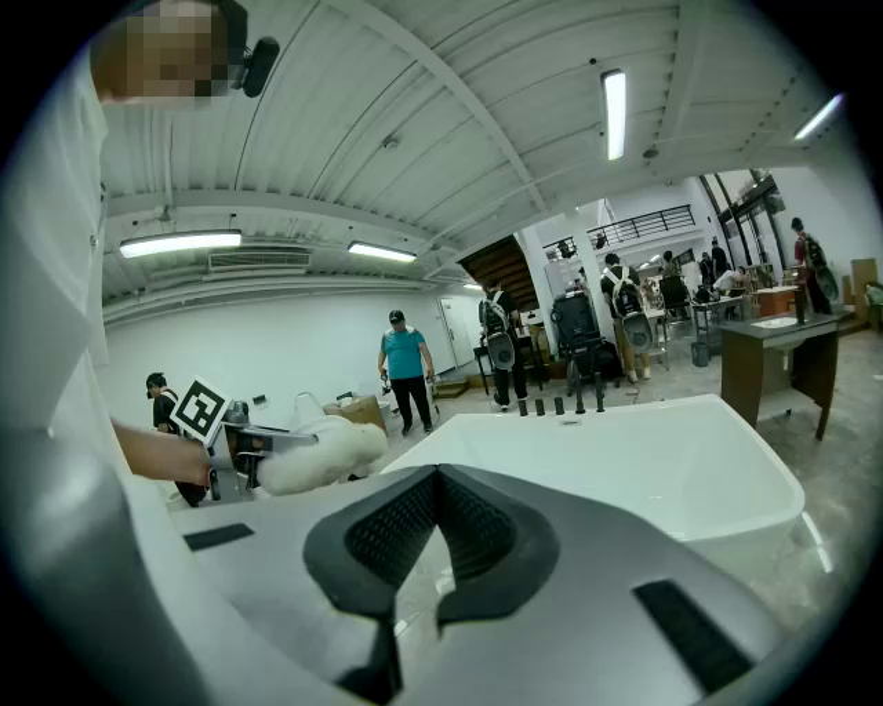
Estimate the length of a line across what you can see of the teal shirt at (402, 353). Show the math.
Real size: about 56.0 cm
Endpoints: (402, 331), (402, 378)
Apparent size = 378 - 331 = 47 px
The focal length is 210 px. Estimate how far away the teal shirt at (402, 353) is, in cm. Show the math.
Distance = focal length * real size / apparent size = 210 * 56.0 / 47 = 250.2 cm
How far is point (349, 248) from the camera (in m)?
2.101
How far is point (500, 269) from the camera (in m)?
4.078
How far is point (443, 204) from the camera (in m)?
2.257
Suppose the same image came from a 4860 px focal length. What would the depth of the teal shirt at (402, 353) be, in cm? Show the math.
Distance = focal length * real size / apparent size = 4860 * 56.0 / 47 = 5790.6 cm
